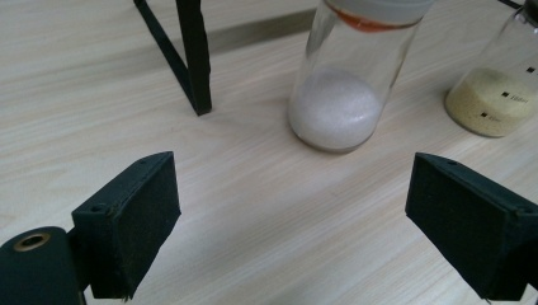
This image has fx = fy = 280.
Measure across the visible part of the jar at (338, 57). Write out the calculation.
Physical size ~ 5.7 cm
Edges: (307, 43), (392, 82)
Size in the image = sqrt((392 - 307)**2 + (82 - 43)**2) = 94 px
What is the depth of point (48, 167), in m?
0.186
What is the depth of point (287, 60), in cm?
27.4
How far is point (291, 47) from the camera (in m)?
0.287
